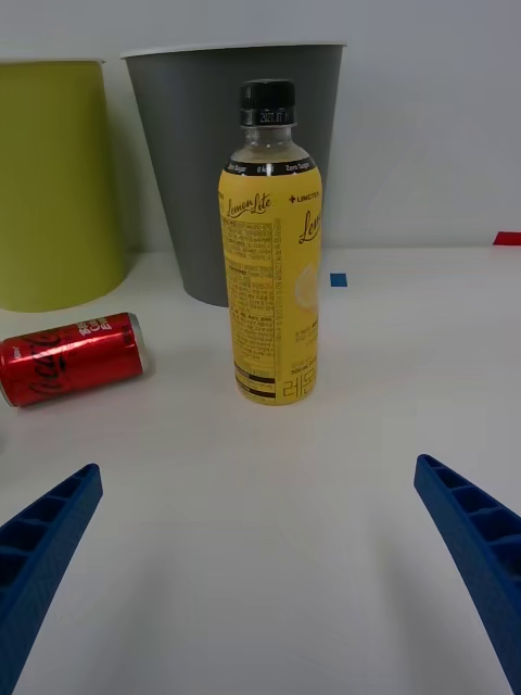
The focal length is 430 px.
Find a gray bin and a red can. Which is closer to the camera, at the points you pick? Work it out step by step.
Gray bin: at (195, 164), depth ≈ 36.6 cm
Red can: at (73, 357), depth ≈ 31.3 cm
Depths: 31.3 < 36.6
Closer: red can
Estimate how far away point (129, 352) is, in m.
0.328
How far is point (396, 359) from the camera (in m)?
0.362
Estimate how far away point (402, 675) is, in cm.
17.6
